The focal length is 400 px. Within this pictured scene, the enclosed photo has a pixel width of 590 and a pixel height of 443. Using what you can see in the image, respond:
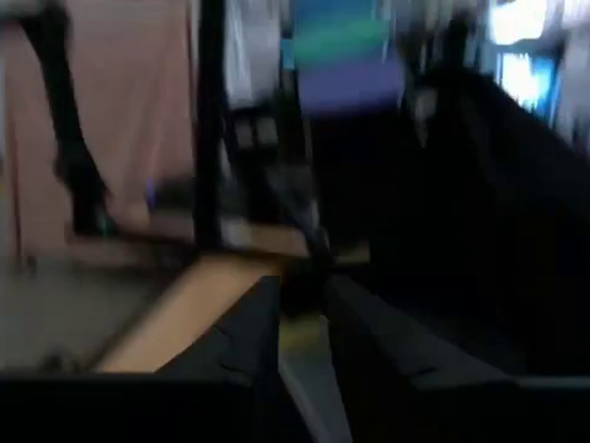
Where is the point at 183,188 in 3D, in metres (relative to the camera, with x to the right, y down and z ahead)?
(-0.301, -0.088, 1.056)

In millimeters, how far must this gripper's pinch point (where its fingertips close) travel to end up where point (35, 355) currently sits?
1915

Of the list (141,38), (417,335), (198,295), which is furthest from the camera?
(141,38)

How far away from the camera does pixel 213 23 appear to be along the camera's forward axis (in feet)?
1.983

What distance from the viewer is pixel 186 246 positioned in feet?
2.314

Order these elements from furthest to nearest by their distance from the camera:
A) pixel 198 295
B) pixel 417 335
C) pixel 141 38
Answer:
pixel 141 38 → pixel 198 295 → pixel 417 335

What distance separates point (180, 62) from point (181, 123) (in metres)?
0.314

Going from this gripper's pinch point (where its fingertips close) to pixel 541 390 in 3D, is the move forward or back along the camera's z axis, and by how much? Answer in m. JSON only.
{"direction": "back", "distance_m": 0.074}

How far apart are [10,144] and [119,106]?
720 mm

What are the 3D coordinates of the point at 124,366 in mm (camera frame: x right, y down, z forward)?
(-179, 151, 403)

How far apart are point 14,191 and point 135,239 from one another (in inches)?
81.02

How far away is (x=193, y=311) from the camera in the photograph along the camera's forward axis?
52.9 centimetres

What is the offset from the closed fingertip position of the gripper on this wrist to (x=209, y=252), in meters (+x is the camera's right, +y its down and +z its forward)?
(-0.154, 0.036, 0.586)

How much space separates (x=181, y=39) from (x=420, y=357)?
226.9cm

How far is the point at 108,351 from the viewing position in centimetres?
42.3

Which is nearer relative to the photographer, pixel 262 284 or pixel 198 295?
pixel 262 284

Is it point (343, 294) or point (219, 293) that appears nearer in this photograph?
point (343, 294)

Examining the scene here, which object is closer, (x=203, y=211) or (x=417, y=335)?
(x=417, y=335)

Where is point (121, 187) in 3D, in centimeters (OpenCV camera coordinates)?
(-98.7, -19.2, 218.9)

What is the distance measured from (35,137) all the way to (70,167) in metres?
1.892

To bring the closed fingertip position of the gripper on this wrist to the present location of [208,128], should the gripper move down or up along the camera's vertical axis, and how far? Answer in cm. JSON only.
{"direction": "up", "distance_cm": 17.0}

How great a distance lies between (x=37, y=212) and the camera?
7.367ft

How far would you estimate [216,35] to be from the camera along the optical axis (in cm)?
60.8

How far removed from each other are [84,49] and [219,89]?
6.238ft

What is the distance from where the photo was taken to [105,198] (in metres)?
0.734

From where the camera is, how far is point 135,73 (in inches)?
81.52

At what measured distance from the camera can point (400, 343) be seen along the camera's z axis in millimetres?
68
